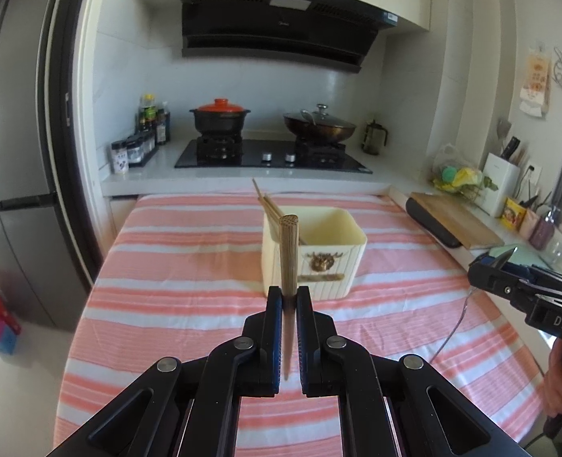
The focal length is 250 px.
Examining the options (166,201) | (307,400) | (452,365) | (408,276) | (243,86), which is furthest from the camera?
(243,86)

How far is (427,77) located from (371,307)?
103.8 centimetres

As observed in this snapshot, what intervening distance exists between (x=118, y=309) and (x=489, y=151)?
1350 mm

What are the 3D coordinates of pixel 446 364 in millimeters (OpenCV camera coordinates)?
(284, 234, 310)

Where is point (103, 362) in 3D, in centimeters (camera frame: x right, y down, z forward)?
(-26.6, 19.8, 26.0)

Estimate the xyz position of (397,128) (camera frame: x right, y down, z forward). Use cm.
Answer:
(58.9, -51.0, 109.5)

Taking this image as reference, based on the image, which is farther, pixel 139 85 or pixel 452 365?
pixel 139 85

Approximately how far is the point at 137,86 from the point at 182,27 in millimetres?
331

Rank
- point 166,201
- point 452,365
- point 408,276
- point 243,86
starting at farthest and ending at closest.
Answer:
point 243,86 > point 166,201 > point 408,276 > point 452,365

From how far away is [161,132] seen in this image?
1.014 metres

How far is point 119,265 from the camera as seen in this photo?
0.435 m

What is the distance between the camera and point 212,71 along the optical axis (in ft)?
3.320

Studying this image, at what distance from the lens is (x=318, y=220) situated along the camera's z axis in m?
0.482

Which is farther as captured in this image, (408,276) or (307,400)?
(408,276)

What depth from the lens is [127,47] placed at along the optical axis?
0.636m

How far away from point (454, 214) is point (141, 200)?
3.241 ft

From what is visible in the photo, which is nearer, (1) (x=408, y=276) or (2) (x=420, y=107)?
(1) (x=408, y=276)

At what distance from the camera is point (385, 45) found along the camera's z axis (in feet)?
3.418

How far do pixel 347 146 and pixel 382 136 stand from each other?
0.711 feet

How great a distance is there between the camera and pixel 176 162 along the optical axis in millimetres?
836

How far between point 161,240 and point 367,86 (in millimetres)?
1306

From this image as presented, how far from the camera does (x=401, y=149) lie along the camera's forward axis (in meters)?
1.083

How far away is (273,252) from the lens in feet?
1.219
